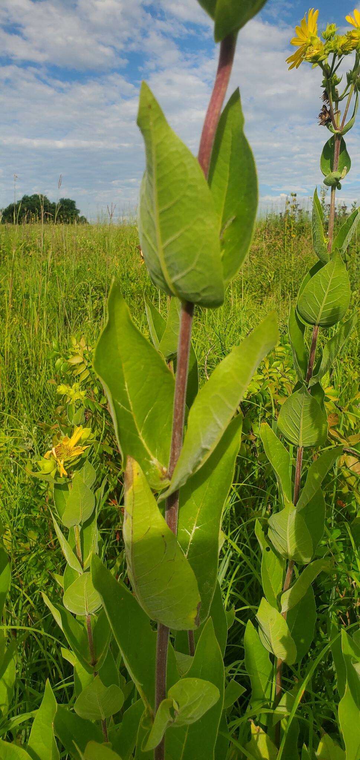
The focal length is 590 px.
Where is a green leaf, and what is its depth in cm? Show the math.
Pixel: (176, 214)
Edge pixels: (144, 82), (197, 302)
Apparent size = √((197 - 144)² + (302 - 82)²) = 226 px
Actual size ≈ 13.9 cm
Depth = focal length · actual size / apparent size = 590 · 13.9 / 226 = 36.3 cm
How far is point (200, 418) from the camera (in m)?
0.380
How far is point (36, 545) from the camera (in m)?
1.079
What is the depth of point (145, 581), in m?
0.401
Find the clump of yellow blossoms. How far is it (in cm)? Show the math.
Pixel: (68, 448)
Edge pixels: (54, 464), (87, 428)
Apparent size = √((87 - 54)² + (464 - 428)²) = 49 px
Actual size ≈ 6.0 cm
Depth = focal length · actual size / apparent size = 590 · 6.0 / 49 = 72.2 cm
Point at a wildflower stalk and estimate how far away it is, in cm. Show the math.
Pixel: (307, 377)
Edge pixels: (275, 742), (330, 86)
Apparent size = √((330 - 275)² + (742 - 86)²) = 658 px
Actual size ≈ 84.9 cm
Depth = focal length · actual size / apparent size = 590 · 84.9 / 658 = 76.1 cm
